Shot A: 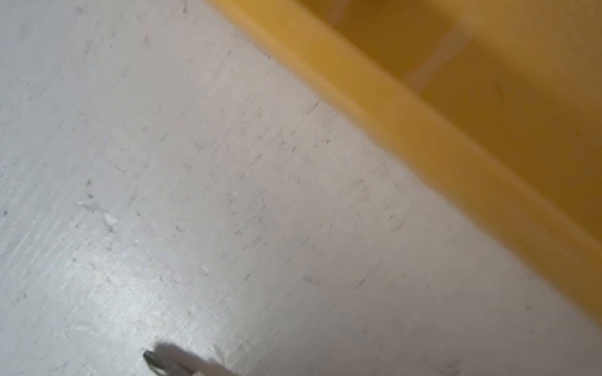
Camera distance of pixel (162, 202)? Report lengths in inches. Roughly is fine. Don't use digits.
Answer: five inches
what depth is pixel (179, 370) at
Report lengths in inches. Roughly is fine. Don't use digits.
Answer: four inches
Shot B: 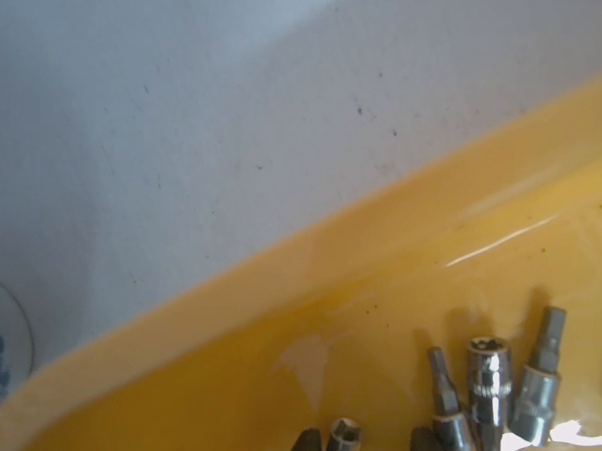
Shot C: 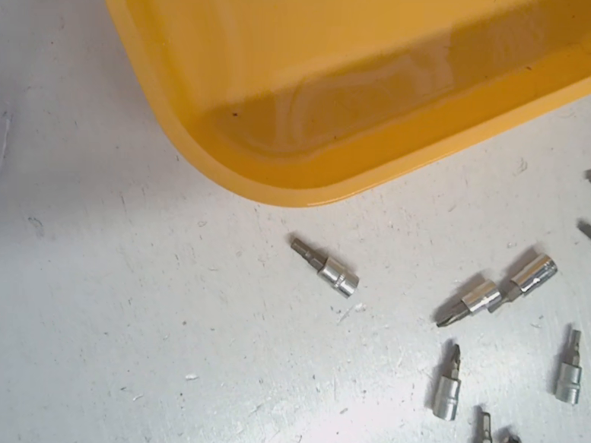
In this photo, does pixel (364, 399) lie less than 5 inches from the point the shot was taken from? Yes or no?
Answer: no
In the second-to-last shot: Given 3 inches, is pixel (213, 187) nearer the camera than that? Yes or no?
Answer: no
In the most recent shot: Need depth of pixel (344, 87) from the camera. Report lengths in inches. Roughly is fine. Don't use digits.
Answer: nine inches
